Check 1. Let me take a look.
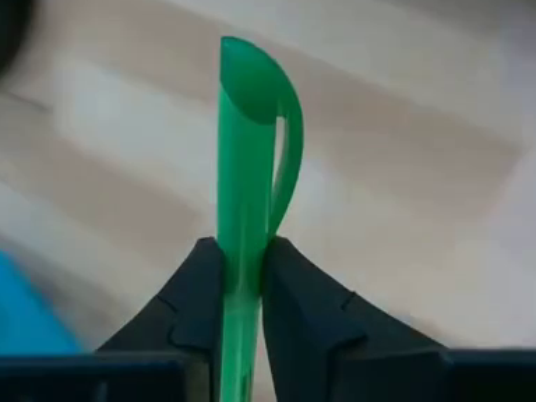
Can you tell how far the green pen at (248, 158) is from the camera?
Approximately 9.1cm.
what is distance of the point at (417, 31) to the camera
Approximately 19.2cm.
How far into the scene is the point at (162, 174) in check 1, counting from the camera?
Approximately 23.5cm.
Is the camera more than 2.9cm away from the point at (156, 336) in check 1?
Yes.
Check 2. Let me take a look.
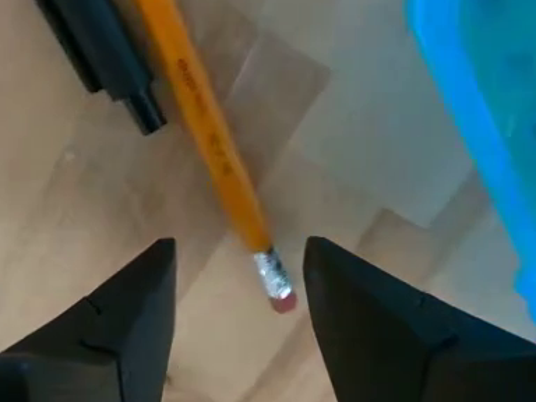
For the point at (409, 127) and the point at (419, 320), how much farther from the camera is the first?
Approximately 3.8cm.
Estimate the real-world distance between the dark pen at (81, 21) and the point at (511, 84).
Approximately 9.4cm.
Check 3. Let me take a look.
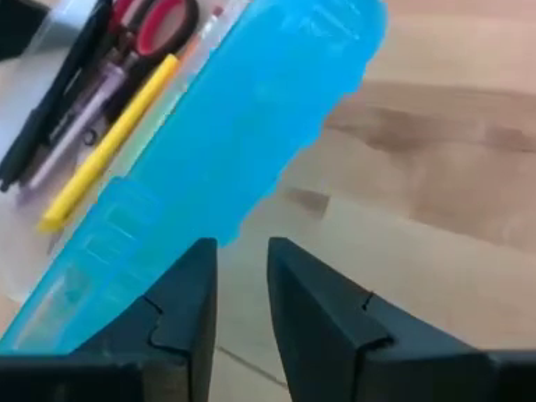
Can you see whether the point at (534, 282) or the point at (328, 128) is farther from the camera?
The point at (328, 128).
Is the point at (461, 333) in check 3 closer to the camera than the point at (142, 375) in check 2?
No.
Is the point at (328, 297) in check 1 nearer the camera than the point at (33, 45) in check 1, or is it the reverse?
The point at (328, 297) in check 1.
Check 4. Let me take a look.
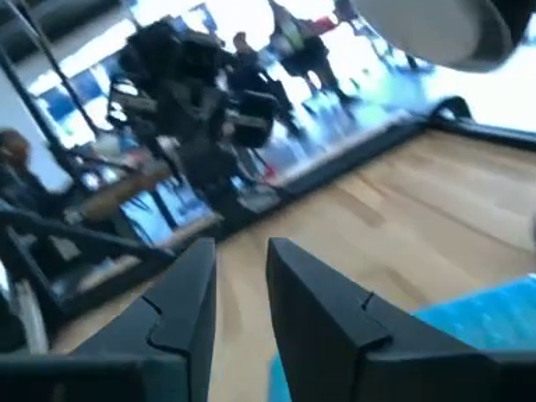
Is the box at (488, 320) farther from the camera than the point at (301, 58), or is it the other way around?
The point at (301, 58).
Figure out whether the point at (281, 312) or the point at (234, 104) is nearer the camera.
The point at (281, 312).
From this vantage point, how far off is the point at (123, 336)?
Approximately 6.0cm.
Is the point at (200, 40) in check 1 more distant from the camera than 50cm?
No.
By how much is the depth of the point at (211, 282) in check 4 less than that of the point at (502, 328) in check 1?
13.1cm.
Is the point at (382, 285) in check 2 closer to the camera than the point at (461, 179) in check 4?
Yes.
